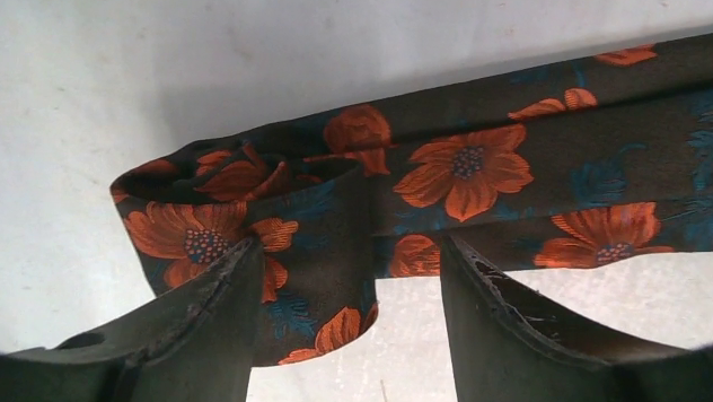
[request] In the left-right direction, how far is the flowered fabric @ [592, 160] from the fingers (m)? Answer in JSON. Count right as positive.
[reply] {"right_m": 0.076}
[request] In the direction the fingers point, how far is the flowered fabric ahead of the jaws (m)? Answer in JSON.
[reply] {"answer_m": 0.024}
